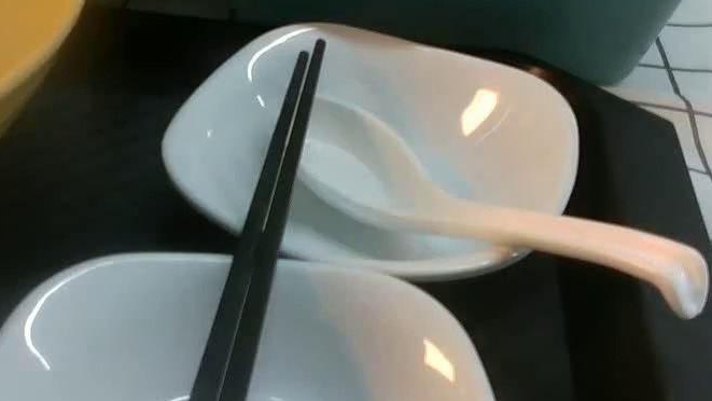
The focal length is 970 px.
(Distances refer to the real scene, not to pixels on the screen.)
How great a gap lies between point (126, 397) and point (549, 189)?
0.139 metres

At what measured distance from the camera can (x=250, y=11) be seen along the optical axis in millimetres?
378

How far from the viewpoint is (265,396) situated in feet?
0.823

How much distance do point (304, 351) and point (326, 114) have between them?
4.03 inches

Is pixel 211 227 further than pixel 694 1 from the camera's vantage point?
No

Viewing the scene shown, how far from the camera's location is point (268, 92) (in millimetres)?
332

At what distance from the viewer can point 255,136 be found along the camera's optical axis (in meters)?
0.319

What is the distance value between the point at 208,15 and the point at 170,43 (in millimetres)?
34

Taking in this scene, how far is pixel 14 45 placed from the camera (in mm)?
275

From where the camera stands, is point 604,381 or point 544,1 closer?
point 604,381

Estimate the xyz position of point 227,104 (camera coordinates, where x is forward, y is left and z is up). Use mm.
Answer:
(324, 43, 32)

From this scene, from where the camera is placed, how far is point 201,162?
11.89 inches

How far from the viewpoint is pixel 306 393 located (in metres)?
0.250

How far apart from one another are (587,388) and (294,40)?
158 millimetres

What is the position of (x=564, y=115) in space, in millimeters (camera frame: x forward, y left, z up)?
(316, -66, 27)

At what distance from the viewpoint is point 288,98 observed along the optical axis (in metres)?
0.314

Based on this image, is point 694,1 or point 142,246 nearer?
point 142,246

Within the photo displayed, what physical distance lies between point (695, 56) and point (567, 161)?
0.421 ft

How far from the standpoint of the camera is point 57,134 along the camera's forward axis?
1.065 feet

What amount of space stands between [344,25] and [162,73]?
2.82 inches

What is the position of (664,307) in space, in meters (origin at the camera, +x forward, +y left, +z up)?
(0.258, -0.080, -0.028)
